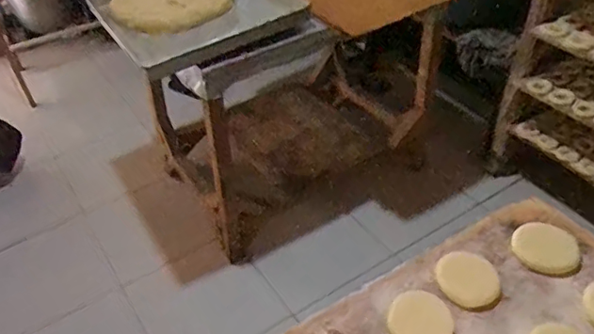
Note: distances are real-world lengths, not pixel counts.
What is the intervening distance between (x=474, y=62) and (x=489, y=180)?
43.2 centimetres

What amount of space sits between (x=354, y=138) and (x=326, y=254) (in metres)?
0.443

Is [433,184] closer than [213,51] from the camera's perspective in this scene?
No

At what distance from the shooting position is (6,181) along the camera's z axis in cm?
196.4

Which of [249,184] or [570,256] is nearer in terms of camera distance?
[570,256]

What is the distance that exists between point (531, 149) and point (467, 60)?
14.98 inches

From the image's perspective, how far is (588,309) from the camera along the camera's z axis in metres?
0.605

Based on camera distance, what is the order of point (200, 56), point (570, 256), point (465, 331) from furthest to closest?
point (200, 56)
point (570, 256)
point (465, 331)

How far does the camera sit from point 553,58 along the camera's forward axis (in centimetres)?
174.7

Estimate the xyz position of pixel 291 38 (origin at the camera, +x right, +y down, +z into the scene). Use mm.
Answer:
(-16, -351, 1480)

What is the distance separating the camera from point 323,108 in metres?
2.024

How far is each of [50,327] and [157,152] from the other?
671mm

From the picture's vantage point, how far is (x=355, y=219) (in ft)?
6.607

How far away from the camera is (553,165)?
195.1cm

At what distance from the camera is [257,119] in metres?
1.967

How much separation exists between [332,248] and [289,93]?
0.588 metres

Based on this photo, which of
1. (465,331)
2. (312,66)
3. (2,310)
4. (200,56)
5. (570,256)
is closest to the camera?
(465,331)

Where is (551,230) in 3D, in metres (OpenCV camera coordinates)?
(0.305, 0.076, 0.681)

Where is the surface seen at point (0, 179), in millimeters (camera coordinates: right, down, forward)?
(-1093, 46, 1952)

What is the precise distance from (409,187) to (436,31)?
0.598 m

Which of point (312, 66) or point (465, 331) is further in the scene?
point (312, 66)

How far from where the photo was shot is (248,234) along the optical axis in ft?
6.152

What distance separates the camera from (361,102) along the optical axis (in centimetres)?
198.9
